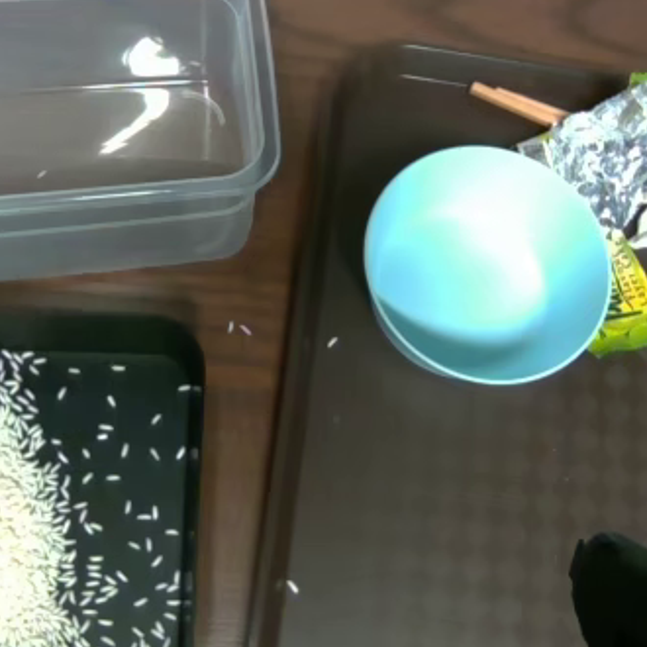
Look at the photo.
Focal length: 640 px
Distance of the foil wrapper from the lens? Somewhere near 12.8 inches.
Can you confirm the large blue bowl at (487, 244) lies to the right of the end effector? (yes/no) yes
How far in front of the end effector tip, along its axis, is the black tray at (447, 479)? Around 7.4 inches to go.
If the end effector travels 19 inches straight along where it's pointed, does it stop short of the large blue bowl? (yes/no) no
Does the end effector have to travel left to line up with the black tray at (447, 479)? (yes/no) no
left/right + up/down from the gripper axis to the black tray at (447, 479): Move 3.4 inches right and 5.1 inches down.
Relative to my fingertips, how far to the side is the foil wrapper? It comes to 6.8 inches right.
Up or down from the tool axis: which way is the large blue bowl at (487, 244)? Move the gripper down.
